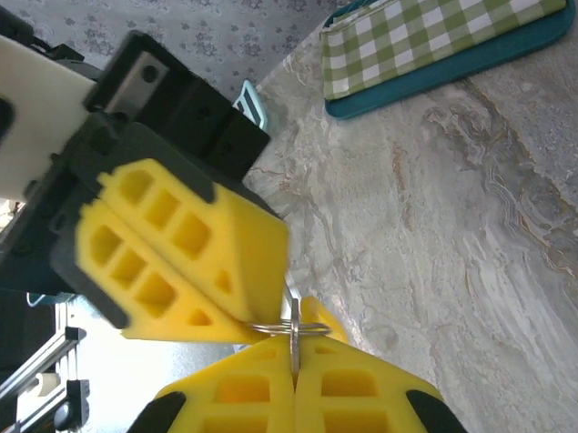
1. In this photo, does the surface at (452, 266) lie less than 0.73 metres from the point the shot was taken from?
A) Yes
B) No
A) Yes
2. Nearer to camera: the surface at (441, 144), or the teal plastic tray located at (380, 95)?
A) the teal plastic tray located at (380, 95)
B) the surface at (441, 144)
B) the surface at (441, 144)
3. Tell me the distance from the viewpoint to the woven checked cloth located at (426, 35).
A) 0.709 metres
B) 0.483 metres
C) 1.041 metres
B) 0.483 metres
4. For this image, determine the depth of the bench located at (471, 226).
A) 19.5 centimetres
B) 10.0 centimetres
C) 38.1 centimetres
C) 38.1 centimetres
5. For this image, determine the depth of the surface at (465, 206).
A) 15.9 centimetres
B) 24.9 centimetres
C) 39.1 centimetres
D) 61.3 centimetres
C) 39.1 centimetres
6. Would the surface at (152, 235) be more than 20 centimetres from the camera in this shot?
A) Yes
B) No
B) No
